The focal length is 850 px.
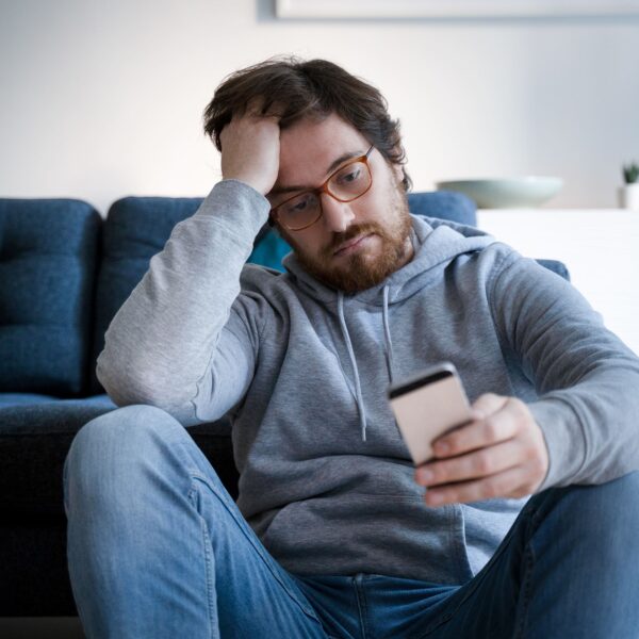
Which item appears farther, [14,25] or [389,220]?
[14,25]

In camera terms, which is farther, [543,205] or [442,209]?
[543,205]

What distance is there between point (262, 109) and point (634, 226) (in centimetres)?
135

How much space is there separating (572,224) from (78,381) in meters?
1.35

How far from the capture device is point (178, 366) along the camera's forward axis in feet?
3.29

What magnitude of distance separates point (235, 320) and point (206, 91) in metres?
1.59

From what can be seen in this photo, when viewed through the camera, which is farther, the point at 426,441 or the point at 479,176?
the point at 479,176

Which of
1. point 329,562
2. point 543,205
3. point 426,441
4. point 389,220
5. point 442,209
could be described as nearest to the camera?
point 426,441

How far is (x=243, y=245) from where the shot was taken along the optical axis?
3.58ft

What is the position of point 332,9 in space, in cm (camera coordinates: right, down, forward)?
(4, -94, 257)

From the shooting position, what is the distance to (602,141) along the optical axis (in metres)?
2.60

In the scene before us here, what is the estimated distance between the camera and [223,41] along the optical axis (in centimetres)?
261

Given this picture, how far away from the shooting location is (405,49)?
8.50ft

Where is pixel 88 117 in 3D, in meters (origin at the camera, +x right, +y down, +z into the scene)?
(-0.72, -0.63, 2.65)

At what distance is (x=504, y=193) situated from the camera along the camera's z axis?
91.7 inches

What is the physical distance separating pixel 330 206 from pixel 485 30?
5.36 feet

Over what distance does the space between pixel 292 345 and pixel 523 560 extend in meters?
0.50

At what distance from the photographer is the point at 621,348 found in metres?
0.91

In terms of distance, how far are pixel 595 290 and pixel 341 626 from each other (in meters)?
1.45

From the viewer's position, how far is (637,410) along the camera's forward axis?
2.66 ft

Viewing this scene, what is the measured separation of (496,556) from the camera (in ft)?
2.85

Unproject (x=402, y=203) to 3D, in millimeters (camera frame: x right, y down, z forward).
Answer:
(126, -177, 1302)

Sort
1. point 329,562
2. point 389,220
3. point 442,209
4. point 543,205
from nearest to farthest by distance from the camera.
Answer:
point 329,562 < point 389,220 < point 442,209 < point 543,205
